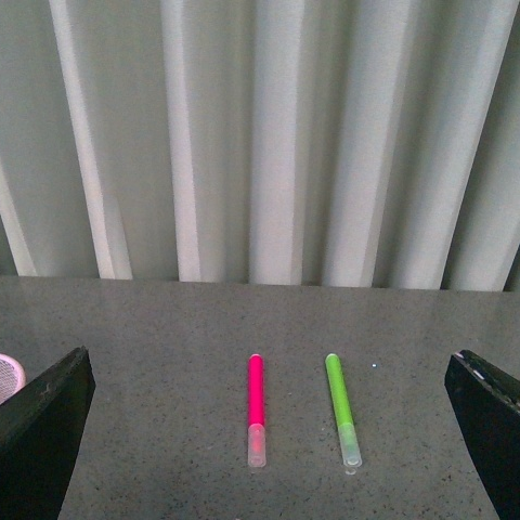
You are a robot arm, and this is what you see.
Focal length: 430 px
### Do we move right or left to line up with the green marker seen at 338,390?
right

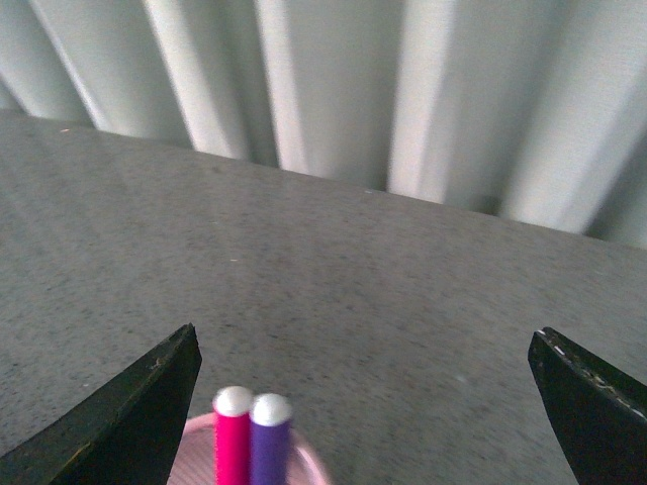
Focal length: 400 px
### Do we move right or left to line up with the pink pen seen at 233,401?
left

